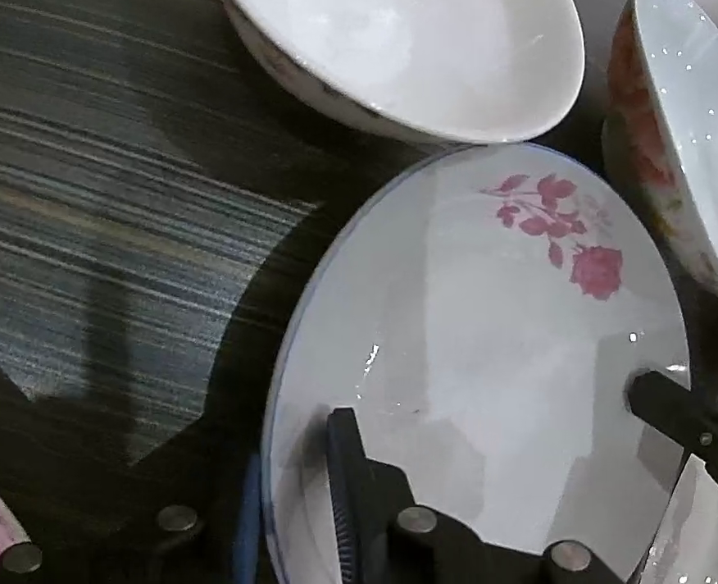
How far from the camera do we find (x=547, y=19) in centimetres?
12.9

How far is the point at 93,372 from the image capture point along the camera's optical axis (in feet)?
0.36

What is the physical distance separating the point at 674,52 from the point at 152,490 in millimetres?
274

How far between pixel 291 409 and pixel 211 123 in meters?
0.08

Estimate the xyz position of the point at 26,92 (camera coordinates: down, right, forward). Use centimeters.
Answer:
(-5.5, -8.9, 10.7)

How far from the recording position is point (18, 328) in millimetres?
103

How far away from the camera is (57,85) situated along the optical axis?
11.1 centimetres

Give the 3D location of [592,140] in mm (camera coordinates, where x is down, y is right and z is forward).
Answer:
(-67, 108, 204)

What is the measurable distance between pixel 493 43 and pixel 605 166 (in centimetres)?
9.8

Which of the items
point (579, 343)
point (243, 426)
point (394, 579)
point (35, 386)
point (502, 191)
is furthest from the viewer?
point (579, 343)

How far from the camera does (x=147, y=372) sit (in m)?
0.12

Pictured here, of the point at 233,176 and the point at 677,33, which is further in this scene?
the point at 677,33

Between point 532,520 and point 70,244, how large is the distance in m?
0.17

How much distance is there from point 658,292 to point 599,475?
0.07 meters

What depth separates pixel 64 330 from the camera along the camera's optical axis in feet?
0.36

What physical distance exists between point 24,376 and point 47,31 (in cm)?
9.8

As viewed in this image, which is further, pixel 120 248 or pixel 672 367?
pixel 672 367

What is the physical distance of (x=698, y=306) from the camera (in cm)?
23.8

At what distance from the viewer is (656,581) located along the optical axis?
20.9 centimetres

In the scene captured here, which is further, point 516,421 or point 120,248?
point 516,421

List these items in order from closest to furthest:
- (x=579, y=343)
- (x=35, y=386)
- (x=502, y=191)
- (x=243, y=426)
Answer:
(x=35, y=386) → (x=243, y=426) → (x=502, y=191) → (x=579, y=343)

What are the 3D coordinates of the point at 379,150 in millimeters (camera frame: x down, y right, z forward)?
(-44, 7, 153)

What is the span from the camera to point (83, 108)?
0.11 metres
